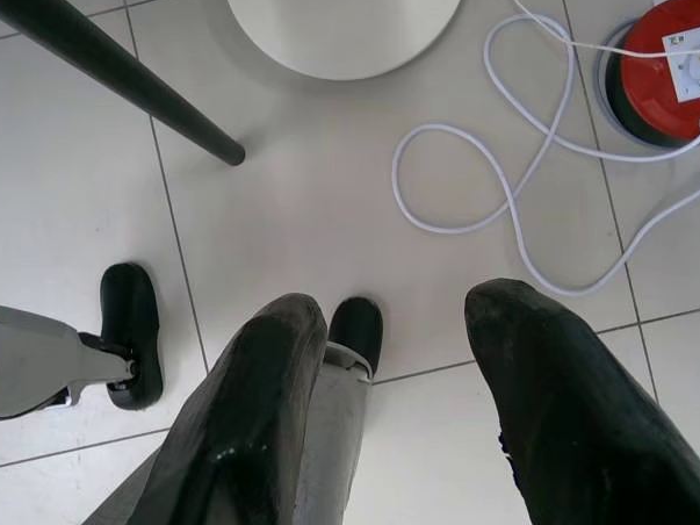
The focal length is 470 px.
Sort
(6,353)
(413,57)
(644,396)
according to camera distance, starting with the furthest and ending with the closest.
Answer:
(413,57)
(6,353)
(644,396)

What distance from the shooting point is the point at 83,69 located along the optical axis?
325 millimetres

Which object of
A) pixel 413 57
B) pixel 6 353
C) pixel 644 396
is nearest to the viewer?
pixel 644 396

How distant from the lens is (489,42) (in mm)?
643

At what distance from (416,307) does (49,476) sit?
22.37 inches

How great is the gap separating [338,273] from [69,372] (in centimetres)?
33.1

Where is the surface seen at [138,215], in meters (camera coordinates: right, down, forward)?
(-0.295, -0.066, 0.660)

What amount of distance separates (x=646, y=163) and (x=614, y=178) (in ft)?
0.159

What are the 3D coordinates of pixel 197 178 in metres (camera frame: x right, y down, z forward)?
(-0.211, -0.117, 0.656)

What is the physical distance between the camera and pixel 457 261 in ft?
2.104

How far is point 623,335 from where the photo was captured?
636 mm

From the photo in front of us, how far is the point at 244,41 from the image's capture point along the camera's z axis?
0.654m

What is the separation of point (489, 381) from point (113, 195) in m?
0.685

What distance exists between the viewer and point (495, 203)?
0.641m

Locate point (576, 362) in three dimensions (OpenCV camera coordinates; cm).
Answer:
(3.1, 1.4, 6.4)

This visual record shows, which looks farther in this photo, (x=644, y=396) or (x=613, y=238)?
(x=613, y=238)

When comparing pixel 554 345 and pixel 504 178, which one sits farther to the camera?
pixel 504 178

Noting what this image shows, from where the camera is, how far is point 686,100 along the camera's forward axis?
22.98 inches

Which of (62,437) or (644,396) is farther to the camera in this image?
(62,437)

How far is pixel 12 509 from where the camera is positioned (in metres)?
0.671

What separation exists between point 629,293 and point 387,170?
0.372m

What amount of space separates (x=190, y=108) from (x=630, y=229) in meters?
0.572

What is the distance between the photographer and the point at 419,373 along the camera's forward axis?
2.104 ft
